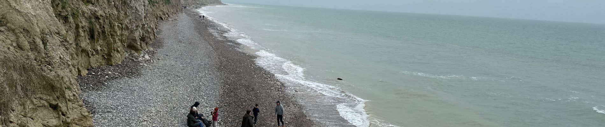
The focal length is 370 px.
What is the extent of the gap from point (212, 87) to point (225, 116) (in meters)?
5.12

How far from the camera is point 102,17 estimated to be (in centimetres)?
2039

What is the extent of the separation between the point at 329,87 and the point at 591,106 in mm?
18797

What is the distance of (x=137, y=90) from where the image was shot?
1770 centimetres

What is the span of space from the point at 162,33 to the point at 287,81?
18.2 metres

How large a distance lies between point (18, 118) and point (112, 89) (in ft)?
27.1

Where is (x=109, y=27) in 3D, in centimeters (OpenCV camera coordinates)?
(-1122, -210, 2123)

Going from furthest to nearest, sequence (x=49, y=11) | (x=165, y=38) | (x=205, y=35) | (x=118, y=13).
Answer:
(x=205, y=35), (x=165, y=38), (x=118, y=13), (x=49, y=11)

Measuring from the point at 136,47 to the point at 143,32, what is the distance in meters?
2.99

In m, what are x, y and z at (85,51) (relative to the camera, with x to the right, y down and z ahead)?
(-10.85, -0.58, 18.27)

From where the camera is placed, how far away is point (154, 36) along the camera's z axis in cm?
3341

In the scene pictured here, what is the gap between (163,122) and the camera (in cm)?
1426

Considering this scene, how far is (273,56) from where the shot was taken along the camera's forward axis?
127ft

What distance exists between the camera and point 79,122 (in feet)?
36.8

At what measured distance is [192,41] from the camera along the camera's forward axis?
37438 millimetres

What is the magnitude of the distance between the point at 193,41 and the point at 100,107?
923 inches

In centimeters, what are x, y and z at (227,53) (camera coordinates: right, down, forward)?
(-706, -95, 3453)

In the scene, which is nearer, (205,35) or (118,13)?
(118,13)

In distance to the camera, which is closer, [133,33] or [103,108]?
[103,108]

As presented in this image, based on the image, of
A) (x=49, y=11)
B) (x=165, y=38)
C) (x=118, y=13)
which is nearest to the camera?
(x=49, y=11)

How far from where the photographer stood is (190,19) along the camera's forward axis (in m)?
64.9

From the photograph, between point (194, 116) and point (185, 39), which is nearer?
point (194, 116)

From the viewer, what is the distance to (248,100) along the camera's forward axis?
2020 centimetres
